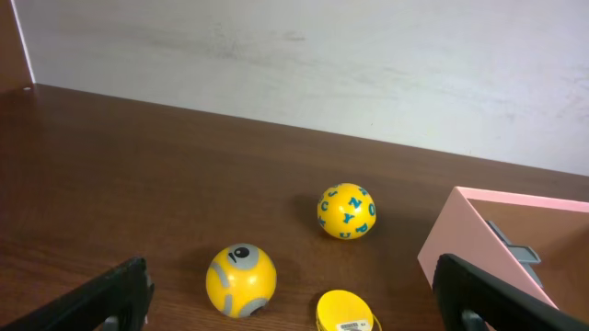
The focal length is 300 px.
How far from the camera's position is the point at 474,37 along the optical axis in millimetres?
524

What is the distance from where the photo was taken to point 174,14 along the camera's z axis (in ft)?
1.754

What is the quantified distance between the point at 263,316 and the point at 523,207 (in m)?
0.283

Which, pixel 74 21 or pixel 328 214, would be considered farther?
pixel 74 21

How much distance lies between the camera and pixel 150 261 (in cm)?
28.7

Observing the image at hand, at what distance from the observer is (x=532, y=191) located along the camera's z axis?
534 millimetres

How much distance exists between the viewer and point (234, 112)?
0.614 metres

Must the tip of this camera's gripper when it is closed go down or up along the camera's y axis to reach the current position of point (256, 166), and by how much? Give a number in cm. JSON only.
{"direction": "up", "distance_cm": 3.3}

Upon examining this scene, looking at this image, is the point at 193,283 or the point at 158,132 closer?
the point at 193,283

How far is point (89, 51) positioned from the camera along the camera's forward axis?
573mm

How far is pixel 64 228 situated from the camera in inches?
11.99

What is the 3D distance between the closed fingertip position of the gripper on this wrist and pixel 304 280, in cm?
21.6

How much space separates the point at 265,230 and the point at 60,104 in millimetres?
484

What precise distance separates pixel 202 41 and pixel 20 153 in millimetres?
330

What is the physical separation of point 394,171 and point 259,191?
0.250m

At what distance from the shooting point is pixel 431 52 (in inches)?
21.27

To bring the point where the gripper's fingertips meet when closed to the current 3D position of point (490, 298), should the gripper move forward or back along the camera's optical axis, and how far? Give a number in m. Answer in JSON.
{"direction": "back", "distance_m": 0.026}

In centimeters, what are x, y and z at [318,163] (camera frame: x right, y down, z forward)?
(3.9, -0.5, 50.4)

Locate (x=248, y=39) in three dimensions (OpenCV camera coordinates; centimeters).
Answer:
(-8.6, -23.4, 54.7)

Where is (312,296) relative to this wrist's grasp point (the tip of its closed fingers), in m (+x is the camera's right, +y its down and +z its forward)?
(0.017, 0.090, 0.186)

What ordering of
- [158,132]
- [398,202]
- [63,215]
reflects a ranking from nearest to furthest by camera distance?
[63,215] → [398,202] → [158,132]

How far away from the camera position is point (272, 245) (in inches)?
12.98

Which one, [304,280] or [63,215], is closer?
[304,280]

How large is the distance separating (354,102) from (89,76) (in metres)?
0.535

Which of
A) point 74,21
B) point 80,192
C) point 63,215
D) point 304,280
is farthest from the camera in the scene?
point 74,21

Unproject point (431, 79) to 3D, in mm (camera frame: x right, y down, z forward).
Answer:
(256, -164, 563)

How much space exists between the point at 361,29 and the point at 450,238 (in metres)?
0.395
